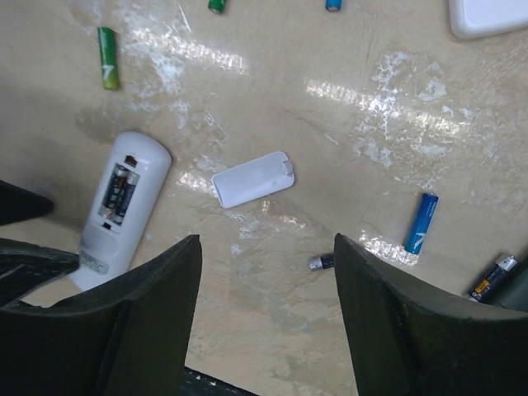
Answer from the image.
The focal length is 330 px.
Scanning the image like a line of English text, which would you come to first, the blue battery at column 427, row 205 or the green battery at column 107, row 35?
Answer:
the green battery
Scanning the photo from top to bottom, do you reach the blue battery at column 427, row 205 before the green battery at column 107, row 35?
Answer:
no
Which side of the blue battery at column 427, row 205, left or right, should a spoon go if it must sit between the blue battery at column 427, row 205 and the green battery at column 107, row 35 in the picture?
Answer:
left
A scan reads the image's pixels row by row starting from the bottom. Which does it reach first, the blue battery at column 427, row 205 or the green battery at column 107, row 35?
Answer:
the blue battery
